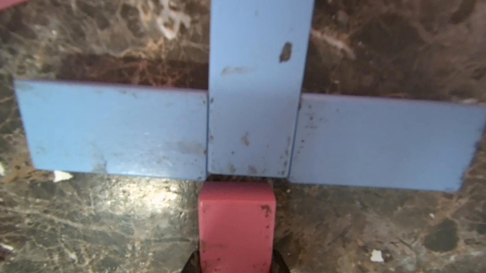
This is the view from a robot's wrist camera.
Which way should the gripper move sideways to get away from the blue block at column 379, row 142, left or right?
left

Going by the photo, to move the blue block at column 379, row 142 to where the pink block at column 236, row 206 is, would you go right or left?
left

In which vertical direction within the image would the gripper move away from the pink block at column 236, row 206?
down

